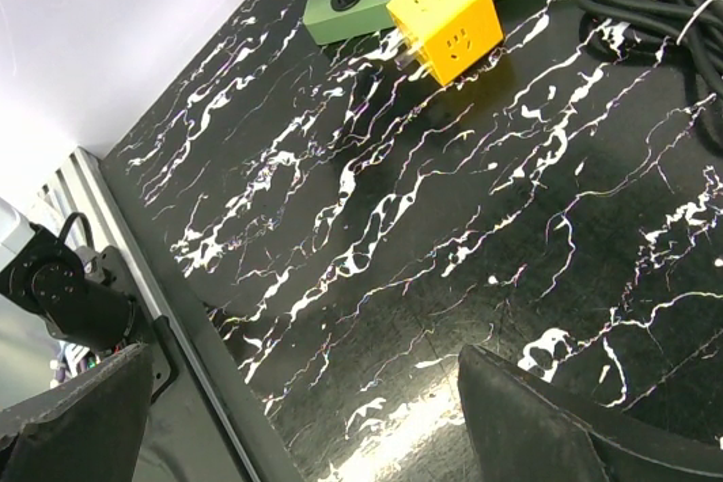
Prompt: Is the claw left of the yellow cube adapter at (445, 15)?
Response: yes

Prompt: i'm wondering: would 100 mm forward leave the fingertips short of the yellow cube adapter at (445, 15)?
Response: yes

